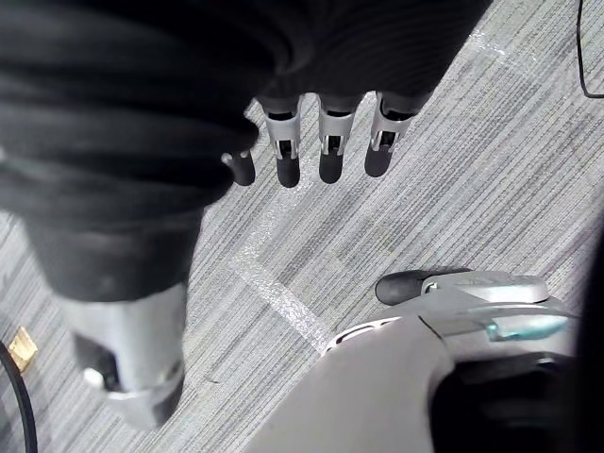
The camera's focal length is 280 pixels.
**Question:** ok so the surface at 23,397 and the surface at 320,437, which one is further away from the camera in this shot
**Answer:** The surface at 23,397.

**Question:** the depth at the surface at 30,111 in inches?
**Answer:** 1.8 inches.

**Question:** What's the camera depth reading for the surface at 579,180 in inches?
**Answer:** 19.7 inches.

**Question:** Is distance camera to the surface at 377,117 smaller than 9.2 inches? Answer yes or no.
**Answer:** Yes.

